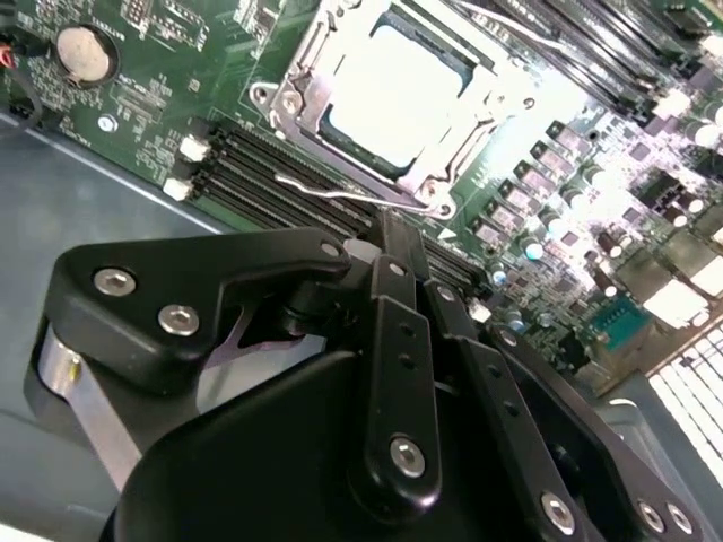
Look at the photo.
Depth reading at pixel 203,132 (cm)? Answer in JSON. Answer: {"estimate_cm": 17.7}
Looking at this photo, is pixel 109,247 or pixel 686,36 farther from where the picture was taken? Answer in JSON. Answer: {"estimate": "pixel 686,36"}
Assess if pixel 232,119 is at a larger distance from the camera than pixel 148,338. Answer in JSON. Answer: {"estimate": true}
